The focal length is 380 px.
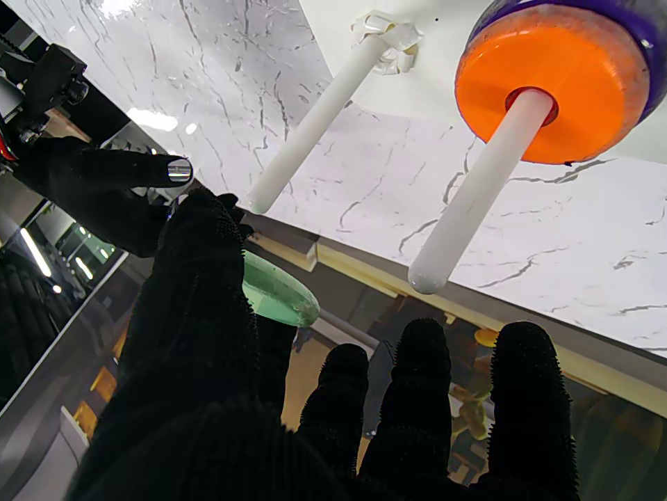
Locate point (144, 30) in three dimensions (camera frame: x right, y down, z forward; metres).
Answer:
(-0.183, -0.213, 0.362)

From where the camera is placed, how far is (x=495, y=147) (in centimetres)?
10.6

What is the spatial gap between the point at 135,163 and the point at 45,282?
206.87 inches

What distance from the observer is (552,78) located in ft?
0.337

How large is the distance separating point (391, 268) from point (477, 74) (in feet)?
2.178

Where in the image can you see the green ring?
(283, 297)

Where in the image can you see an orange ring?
[542,84]

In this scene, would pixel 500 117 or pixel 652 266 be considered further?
pixel 652 266

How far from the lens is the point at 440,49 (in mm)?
145

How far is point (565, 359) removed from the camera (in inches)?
21.37

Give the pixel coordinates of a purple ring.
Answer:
[652, 42]

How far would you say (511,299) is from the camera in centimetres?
38.0

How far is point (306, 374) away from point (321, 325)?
4.19 inches

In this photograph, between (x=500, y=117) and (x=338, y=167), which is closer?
(x=500, y=117)

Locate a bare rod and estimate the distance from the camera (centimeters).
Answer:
(313, 126), 14.6 centimeters

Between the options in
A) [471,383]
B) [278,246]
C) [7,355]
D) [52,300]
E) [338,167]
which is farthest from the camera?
[52,300]

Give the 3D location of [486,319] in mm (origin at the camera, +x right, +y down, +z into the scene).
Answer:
(248, 113, 628)

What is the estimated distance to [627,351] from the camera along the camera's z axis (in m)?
0.504

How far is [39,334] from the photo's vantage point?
13.421 ft

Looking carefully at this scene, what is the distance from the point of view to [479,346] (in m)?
0.615

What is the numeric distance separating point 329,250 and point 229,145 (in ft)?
1.286
